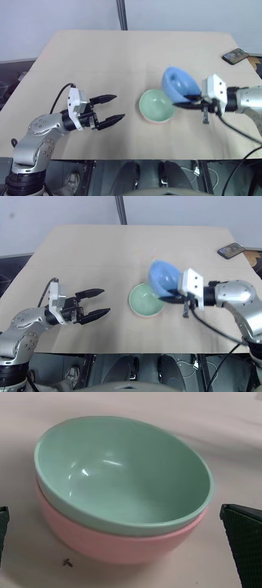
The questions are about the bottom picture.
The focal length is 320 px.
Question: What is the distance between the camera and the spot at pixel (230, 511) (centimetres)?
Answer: about 10.1cm

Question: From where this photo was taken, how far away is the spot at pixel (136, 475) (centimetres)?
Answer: about 29.7cm

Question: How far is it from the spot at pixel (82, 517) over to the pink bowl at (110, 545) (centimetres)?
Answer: about 2.7cm

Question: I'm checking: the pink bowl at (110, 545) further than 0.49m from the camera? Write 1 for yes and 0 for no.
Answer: 0

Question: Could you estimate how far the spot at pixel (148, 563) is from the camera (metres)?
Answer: about 0.257m

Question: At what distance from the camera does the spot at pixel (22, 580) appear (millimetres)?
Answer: about 221mm

